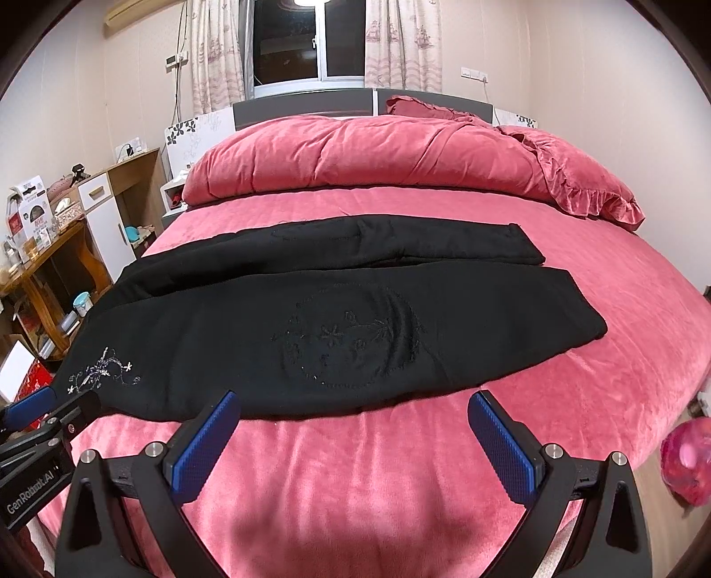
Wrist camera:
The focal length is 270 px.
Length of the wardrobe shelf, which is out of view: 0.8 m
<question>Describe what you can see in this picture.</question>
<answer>A dark embroidered garment lies folded lengthwise on a large bed with velvety bedding, with gripper jaws in the foreground, a cluttered desk to the left and a curtained window behind.</answer>
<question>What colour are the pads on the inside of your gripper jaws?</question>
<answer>Blue</answer>
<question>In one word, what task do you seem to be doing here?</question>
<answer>Folding</answer>
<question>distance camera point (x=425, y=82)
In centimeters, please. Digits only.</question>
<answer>140.2</answer>
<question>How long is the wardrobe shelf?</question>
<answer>0.8 m</answer>
